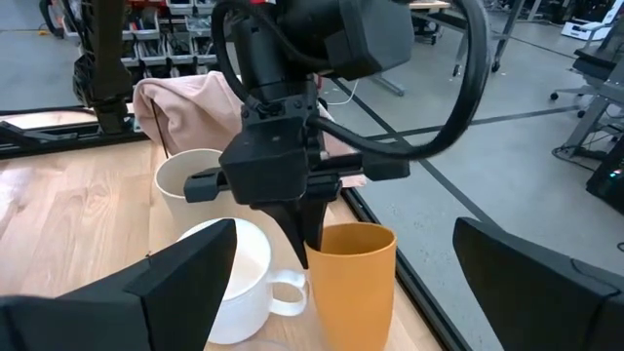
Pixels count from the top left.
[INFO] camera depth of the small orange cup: 9.4 inches.
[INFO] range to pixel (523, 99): 115.0 inches.
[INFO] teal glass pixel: Not in this picture.
